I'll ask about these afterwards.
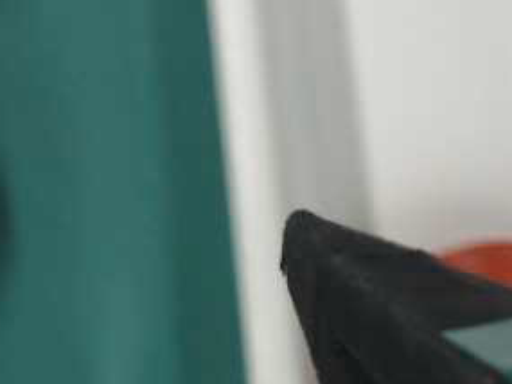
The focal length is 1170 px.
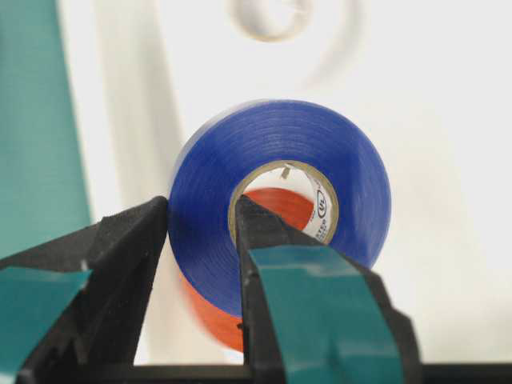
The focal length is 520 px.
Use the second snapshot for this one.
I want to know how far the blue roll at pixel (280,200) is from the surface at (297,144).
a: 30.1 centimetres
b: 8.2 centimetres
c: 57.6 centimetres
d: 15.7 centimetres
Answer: b
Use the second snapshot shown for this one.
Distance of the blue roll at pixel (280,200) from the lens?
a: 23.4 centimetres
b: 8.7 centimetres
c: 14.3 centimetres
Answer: a
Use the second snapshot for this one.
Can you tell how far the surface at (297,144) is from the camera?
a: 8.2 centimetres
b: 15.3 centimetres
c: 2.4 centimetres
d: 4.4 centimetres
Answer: b
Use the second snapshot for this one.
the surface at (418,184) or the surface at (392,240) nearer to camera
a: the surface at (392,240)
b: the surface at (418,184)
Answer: a
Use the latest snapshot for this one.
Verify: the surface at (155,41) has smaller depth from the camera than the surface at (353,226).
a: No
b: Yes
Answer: a
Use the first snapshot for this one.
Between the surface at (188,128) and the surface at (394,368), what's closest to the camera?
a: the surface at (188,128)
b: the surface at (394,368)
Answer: b
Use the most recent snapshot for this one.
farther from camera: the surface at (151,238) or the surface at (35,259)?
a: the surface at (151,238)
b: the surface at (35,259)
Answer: a
